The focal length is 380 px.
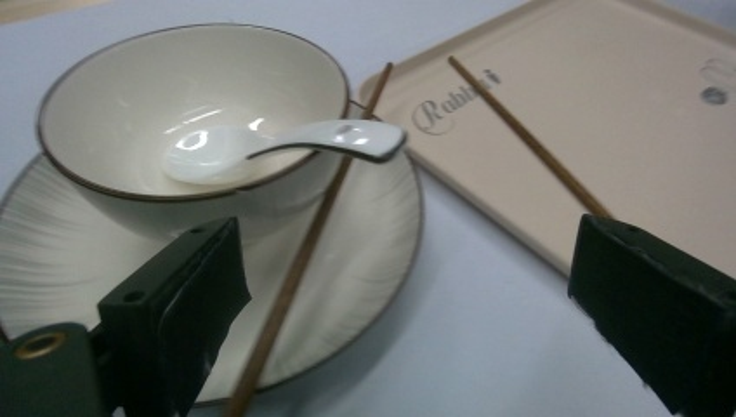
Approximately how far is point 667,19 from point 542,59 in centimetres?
18.8

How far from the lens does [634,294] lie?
7.4 cm

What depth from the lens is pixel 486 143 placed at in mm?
253

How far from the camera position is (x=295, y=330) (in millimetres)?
162

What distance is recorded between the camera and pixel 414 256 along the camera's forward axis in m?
0.160

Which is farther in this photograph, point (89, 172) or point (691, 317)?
point (89, 172)

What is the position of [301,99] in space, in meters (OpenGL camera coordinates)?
(-0.033, 0.053, -0.184)

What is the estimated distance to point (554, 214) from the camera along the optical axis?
0.221 m

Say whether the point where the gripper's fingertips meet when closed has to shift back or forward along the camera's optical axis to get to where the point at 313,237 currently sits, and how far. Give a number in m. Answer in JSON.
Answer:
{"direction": "forward", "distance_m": 0.073}

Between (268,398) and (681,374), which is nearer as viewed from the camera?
(681,374)

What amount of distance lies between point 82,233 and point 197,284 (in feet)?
0.492

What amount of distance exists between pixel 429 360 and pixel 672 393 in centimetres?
10.8

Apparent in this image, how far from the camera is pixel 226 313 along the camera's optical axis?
0.083 meters

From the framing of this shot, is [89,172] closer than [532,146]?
Yes

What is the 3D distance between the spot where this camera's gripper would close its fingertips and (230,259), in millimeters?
50

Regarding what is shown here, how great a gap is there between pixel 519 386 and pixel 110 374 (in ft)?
0.517

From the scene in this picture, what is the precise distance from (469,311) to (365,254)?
0.188 ft

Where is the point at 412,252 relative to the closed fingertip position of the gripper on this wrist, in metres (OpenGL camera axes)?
(0.009, -0.011, -0.047)

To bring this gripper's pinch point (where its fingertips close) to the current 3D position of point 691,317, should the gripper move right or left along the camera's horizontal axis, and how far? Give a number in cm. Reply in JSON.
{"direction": "right", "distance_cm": 4.5}

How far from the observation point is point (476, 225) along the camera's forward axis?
0.214 metres

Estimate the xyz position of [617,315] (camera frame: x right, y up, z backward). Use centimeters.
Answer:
(5.2, -2.2, -7.9)

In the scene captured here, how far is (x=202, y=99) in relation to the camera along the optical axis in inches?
7.53

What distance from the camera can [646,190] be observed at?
0.241m

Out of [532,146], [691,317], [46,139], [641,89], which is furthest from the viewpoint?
[641,89]

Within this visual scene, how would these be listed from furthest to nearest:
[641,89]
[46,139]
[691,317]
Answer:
[641,89], [46,139], [691,317]

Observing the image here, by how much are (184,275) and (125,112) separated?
13.9cm

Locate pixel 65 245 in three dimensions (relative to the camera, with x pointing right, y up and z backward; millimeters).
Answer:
(-139, -17, -172)
